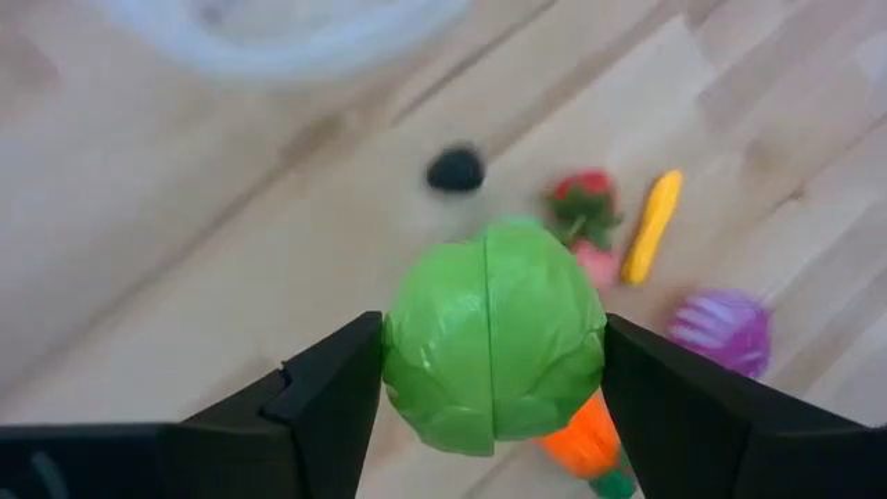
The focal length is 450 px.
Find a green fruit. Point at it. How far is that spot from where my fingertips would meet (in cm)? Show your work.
Where the fingertips would meet: pixel (489, 332), depth ≈ 11.0 cm
Green fruit: pixel (496, 319), depth ≈ 8.9 cm
Forward = object depth − fingertip depth = 8.9 − 11.0 = -2.1 cm
Right of the fingertips ≈ 0.0 cm
Down from the fingertips ≈ -0.6 cm
Distance = √(forward² + right² + down²) = √((-2.1)² + 0.0² + (-0.6)²) = 2.2 cm
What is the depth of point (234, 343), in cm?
20.5
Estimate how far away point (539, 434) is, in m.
0.10
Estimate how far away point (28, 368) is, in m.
0.19
